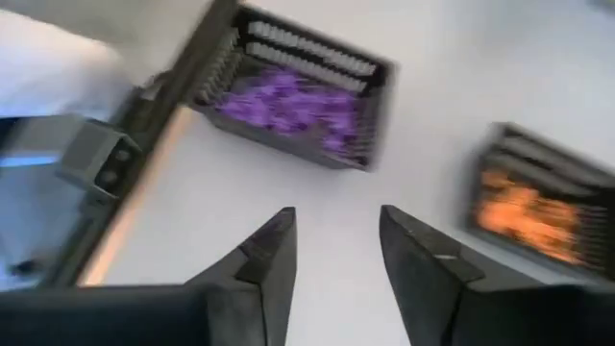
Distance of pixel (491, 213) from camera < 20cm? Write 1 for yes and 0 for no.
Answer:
0
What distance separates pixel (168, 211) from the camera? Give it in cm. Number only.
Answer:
25.9
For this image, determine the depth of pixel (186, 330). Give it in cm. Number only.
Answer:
3.5
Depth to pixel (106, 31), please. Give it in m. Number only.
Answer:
0.299
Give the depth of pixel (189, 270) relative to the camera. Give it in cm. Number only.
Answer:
24.9
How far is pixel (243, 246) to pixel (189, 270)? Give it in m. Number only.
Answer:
0.200
